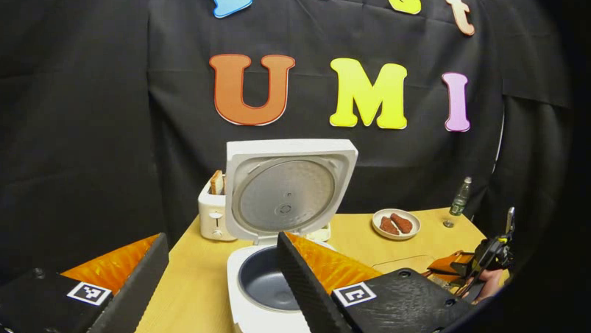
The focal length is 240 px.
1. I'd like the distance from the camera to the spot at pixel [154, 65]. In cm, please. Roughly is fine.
67
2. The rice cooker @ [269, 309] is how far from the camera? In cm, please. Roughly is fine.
31
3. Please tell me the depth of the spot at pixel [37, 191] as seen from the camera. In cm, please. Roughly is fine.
33
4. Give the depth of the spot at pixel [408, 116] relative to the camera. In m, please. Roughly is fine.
0.90
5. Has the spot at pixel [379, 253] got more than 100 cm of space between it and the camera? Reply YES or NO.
NO.
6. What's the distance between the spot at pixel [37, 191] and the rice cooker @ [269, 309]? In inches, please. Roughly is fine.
25
